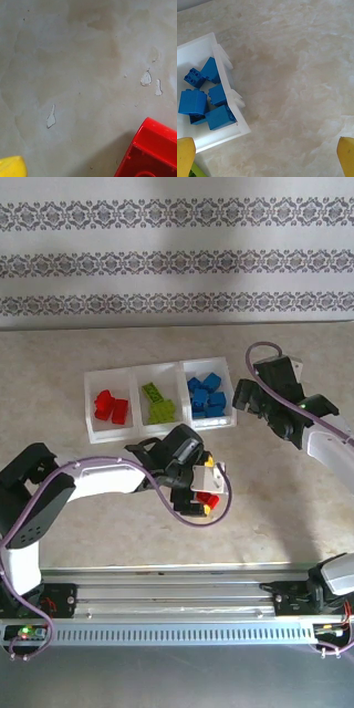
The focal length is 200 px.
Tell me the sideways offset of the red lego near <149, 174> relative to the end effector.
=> It's 1.7 cm to the right.
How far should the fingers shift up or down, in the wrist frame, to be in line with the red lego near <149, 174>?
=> Jog 0.5 cm down.
